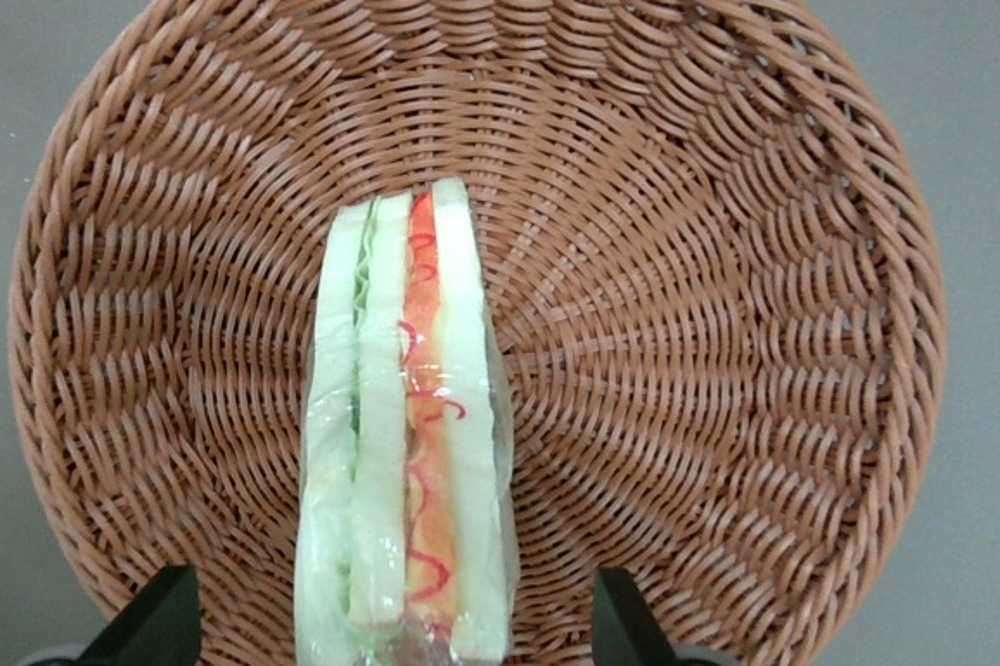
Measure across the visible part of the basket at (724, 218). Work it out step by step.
True size ≈ 29.2 cm
Opposite edges: (9, 354), (943, 354)
Size in pixels = 943 − 9 = 934 px
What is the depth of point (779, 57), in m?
0.185
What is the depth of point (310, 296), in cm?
24.8
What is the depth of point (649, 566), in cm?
25.9
